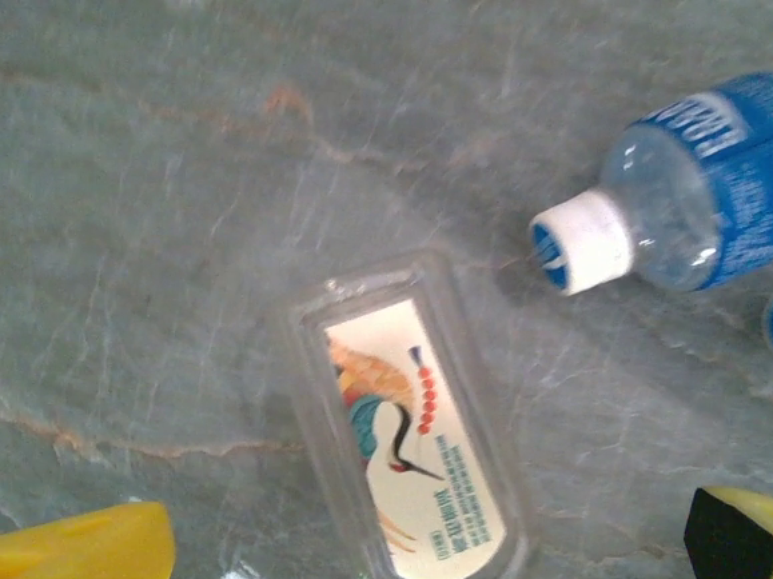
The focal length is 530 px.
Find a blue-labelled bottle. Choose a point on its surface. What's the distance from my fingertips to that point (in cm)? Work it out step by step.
Where the fingertips would meet: pixel (427, 515), depth ≈ 9.4 cm
Blue-labelled bottle: pixel (708, 180), depth ≈ 15.3 cm
Ahead = object depth - fingertip depth = 15.3 - 9.4 = 5.9 cm
Right of the fingertips ≈ 8.3 cm
Down from the fingertips ≈ -7.6 cm
Distance = sqrt(ahead^2 + right^2 + down^2) = sqrt(5.9^2 + 8.3^2 + (-7.6)^2) = 12.7 cm
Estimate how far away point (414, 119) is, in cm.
20.9
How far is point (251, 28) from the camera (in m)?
0.20
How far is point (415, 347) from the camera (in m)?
0.14
